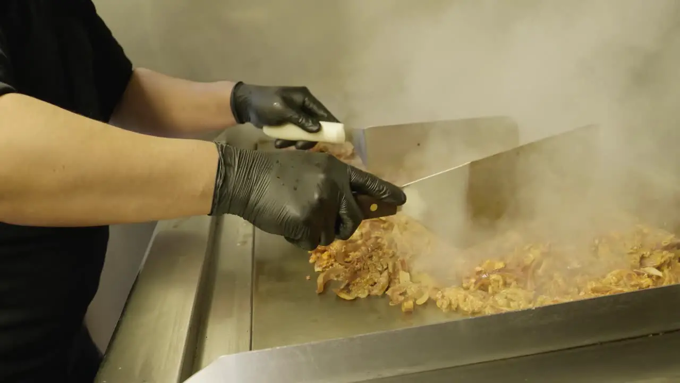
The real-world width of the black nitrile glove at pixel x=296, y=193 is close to 9cm.
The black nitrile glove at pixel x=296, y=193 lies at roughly 69cm from the camera.
